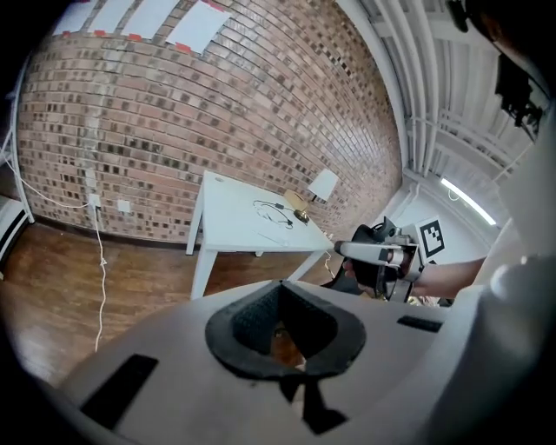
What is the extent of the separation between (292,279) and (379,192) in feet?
8.093

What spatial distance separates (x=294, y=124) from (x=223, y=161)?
54.3 cm

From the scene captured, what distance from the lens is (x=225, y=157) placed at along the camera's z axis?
2.469ft

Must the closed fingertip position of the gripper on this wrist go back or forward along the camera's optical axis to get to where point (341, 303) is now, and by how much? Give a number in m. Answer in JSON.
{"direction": "back", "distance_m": 0.052}

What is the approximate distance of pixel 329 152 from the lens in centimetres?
109.2

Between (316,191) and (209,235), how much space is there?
0.671 meters

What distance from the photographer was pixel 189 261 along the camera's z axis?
0.968 m

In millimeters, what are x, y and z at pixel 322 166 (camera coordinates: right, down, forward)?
(418, -490, 1166)

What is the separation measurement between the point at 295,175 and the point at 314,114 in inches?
19.84

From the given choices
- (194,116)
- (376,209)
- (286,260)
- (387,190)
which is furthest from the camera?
(376,209)

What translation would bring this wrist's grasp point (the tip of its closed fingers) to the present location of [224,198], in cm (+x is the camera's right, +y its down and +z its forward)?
(-26.7, -14.6, 48.7)

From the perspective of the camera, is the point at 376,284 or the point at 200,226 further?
the point at 200,226

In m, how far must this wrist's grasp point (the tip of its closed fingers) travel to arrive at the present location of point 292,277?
1.039

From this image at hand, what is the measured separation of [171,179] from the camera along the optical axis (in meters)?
0.662

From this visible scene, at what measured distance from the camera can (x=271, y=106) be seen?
0.663 m

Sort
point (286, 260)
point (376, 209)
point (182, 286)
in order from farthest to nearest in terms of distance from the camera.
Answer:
point (376, 209) > point (286, 260) > point (182, 286)

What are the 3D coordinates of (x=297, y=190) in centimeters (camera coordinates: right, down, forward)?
(17.8, -25.8, 122.0)

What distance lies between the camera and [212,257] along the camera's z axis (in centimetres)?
43.3

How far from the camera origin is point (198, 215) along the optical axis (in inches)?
33.00

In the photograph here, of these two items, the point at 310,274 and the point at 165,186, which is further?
the point at 310,274

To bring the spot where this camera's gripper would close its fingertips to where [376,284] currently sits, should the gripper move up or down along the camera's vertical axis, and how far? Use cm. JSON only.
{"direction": "down", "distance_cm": 7.4}

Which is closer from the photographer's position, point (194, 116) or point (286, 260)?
point (194, 116)

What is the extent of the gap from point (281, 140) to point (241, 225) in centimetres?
68.3

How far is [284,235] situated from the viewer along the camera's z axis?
619 millimetres

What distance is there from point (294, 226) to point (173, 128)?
2.884 feet

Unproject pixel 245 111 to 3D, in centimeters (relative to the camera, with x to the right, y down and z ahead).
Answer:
(-19.4, -61.8, 62.6)

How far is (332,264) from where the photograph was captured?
2264 millimetres
